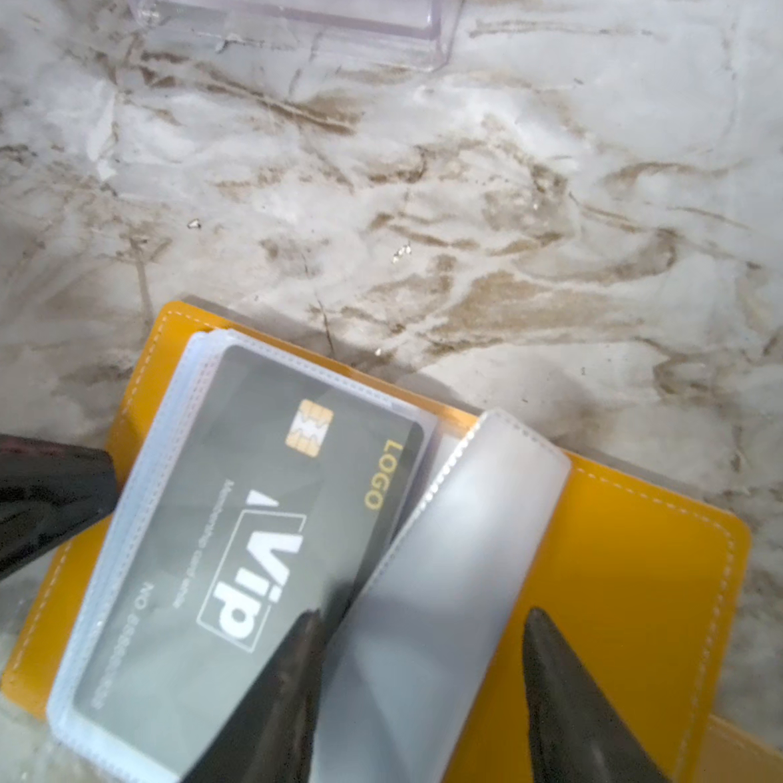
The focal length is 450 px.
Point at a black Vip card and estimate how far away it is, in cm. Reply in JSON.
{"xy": [275, 515], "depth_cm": 10.4}
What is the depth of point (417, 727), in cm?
9.0
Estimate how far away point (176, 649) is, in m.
0.102
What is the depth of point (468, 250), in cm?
12.6
